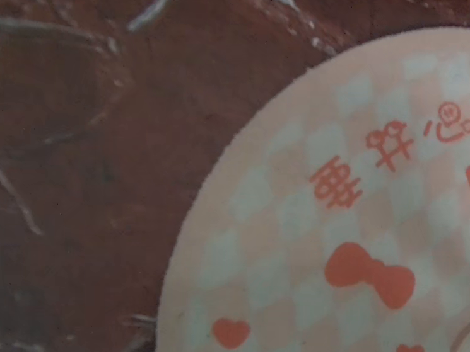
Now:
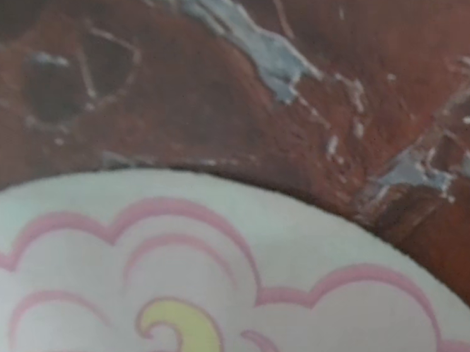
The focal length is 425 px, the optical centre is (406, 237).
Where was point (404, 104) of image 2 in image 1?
out of view
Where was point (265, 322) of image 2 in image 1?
out of view
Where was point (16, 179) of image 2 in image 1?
out of view
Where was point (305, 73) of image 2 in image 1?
out of view
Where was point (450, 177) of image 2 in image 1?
out of view
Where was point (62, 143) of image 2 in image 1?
out of view
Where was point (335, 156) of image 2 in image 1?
out of view
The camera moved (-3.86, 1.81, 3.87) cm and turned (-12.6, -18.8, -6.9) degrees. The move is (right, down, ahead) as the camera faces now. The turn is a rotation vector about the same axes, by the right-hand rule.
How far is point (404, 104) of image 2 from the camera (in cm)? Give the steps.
In image 1: out of view, so can't triangulate
Depth by eye ≈ 7.9 cm
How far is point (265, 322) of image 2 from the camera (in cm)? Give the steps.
In image 1: out of view, so can't triangulate
Depth by eye ≈ 8.8 cm
